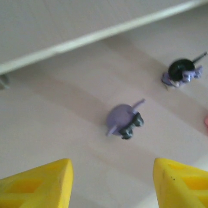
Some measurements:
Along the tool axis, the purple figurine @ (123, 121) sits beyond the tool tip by 8.4 centimeters.
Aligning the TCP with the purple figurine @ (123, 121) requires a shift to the right.
